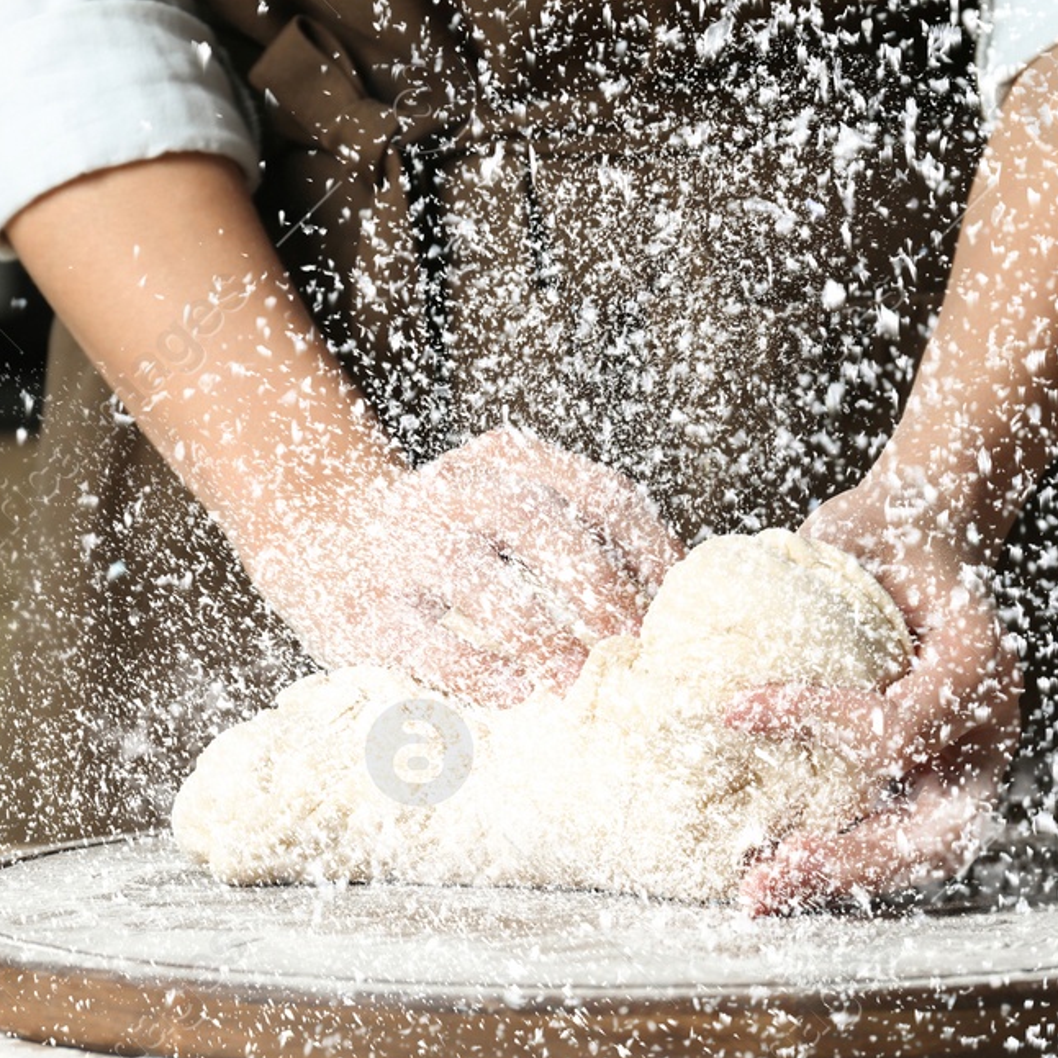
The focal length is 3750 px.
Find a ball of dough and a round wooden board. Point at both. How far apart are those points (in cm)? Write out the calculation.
Ball of dough: at (565, 749), depth ≈ 109.0 cm
Round wooden board: at (605, 972), depth ≈ 94.8 cm
Offset in the image plane ≈ 4.7 cm
Depth offset = 109.0 − 94.8 = 14.2 cm
Straight-line distance = √(offset in the image plane² + depth offset²) = √(4.7² + 14.2²) = 15.0 cm
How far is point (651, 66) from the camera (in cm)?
122.9
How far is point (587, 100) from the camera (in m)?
1.225
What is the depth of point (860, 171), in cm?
125.5
